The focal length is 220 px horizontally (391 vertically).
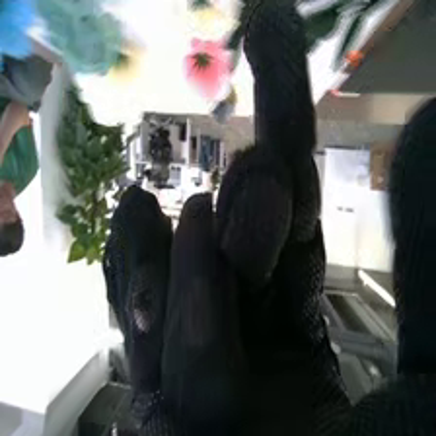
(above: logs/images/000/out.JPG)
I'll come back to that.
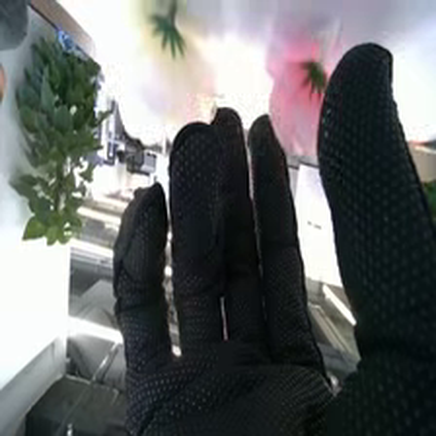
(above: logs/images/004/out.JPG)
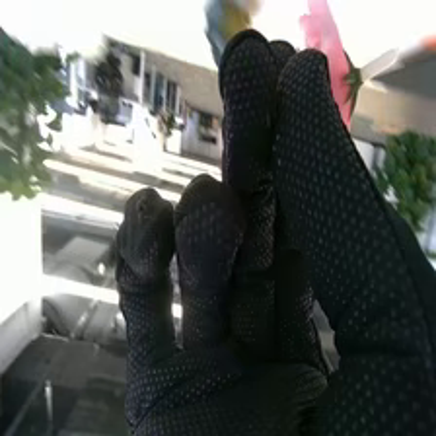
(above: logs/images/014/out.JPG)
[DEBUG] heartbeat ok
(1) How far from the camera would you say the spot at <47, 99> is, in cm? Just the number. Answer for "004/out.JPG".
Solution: 226.6
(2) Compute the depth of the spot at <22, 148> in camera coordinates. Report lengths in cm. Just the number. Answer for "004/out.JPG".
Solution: 229.1
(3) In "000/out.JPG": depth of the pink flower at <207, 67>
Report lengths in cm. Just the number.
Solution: 19.0
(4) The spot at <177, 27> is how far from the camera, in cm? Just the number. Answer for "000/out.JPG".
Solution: 17.2
